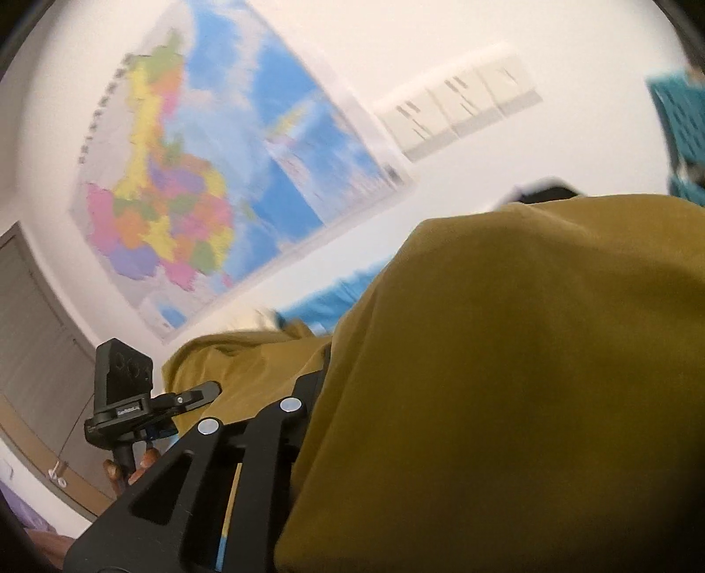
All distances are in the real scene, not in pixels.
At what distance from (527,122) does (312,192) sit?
31.8 cm

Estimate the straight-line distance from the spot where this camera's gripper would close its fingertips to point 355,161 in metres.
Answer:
0.291

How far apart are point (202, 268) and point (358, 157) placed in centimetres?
37.5

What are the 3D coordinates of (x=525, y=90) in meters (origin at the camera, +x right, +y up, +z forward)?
(0.219, 0.247, 0.224)

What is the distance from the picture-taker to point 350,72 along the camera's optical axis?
263 mm

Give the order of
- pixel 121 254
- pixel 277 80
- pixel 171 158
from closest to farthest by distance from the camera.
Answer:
pixel 277 80 < pixel 171 158 < pixel 121 254

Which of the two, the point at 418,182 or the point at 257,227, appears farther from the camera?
the point at 257,227

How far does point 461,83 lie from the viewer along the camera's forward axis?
24.4 cm

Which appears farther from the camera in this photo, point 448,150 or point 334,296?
point 334,296

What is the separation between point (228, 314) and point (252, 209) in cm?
26.2

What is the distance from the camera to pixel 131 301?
60.9 cm

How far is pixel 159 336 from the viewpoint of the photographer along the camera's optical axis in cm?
67.8

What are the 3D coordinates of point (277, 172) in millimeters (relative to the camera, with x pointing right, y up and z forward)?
(-107, 166, 361)

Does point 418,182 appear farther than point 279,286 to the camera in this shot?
No

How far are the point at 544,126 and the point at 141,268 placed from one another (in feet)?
2.736

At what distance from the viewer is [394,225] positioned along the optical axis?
1.259ft

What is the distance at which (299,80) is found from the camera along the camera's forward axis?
27.6 centimetres

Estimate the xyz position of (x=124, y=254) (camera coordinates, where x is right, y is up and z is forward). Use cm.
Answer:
(-57.2, 8.1, 51.0)

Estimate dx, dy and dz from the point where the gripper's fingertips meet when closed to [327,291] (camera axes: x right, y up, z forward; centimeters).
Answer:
(-4.4, 2.9, 34.3)

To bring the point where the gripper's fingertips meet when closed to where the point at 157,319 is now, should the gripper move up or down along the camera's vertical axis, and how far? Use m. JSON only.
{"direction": "down", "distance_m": 0.055}

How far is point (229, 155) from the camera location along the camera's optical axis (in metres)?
0.351

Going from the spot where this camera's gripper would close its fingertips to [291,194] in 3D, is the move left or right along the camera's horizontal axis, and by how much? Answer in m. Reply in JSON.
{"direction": "left", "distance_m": 0.089}

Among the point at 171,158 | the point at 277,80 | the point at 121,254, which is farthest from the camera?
the point at 121,254

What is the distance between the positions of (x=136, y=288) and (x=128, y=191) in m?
0.288

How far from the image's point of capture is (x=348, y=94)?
282 mm

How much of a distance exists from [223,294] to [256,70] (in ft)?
1.400

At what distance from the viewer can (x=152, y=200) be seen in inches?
16.26
